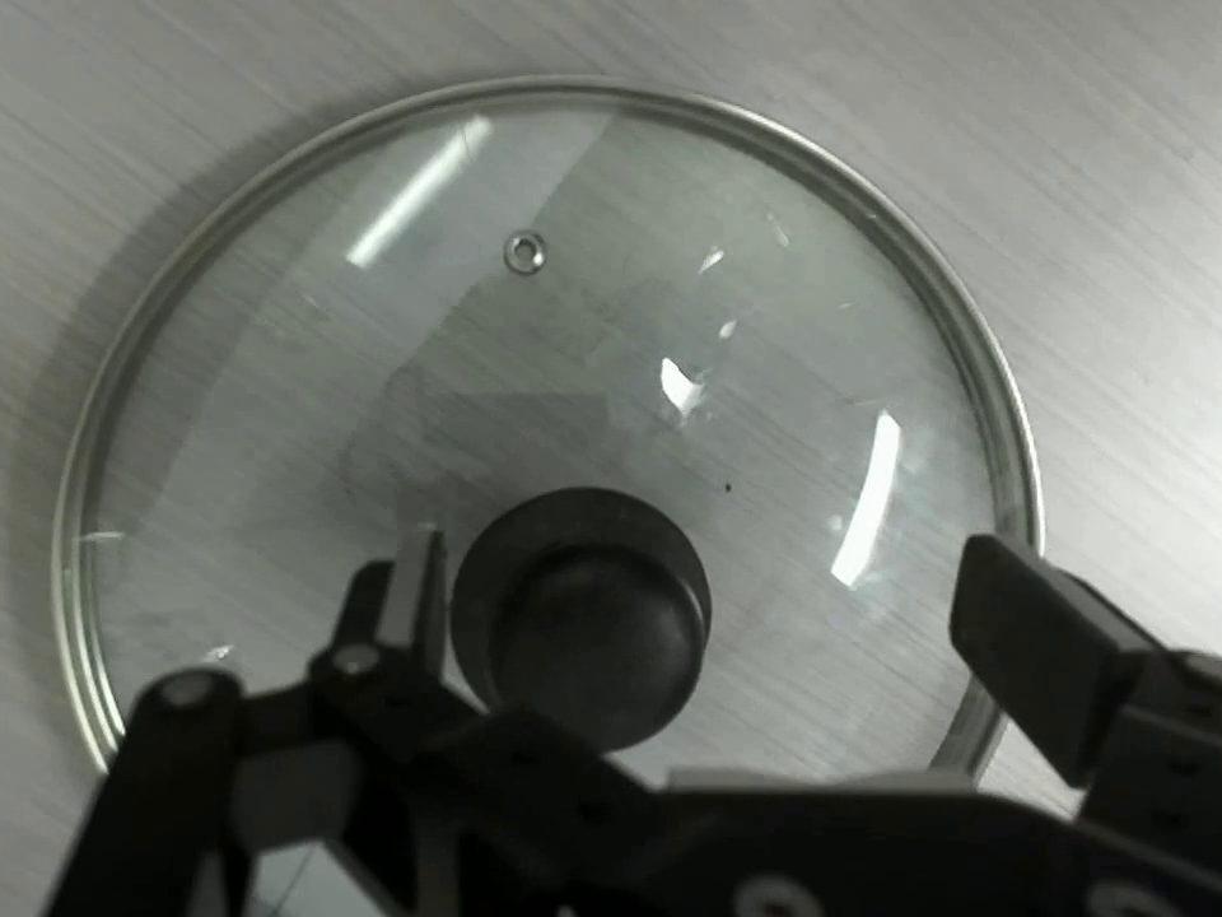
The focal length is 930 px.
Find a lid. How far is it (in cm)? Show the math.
Position in the image: (561, 291)
Endpoints: (88, 405), (1030, 449)
Size in the image = sqrt((1030 - 88)^2 + (449 - 405)^2) = 943 px
True size ≈ 24.2 cm
Depth = focal length * true size / size in the image = 930 * 24.2 / 943 = 23.9 cm
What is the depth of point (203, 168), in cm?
22.6
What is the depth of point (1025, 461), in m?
0.25
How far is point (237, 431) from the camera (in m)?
0.24
